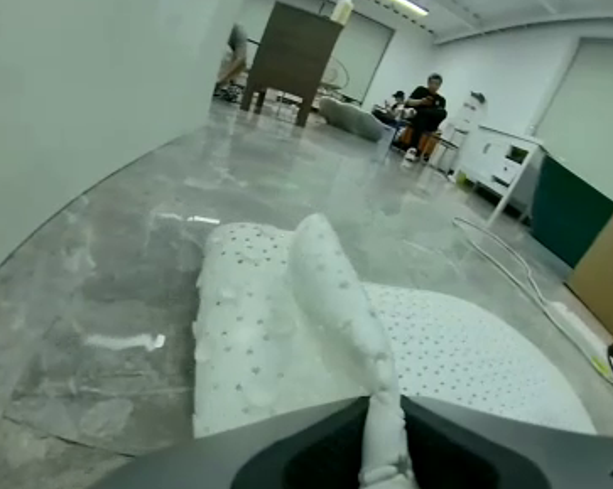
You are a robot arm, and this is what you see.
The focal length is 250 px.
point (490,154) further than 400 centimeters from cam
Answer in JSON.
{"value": false}

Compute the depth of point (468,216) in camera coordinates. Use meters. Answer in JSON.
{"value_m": 1.020}

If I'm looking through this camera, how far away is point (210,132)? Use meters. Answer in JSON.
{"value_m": 0.852}

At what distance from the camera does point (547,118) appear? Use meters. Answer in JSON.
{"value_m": 2.018}

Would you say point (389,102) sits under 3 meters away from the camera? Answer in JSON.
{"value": false}

